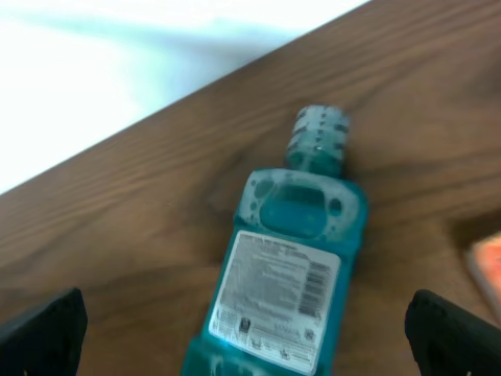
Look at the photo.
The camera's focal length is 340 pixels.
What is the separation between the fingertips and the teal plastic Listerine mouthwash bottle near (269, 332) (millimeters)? It's 79mm.
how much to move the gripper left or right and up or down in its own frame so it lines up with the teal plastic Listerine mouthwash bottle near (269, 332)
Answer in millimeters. Shift 14mm to the right and 63mm down.
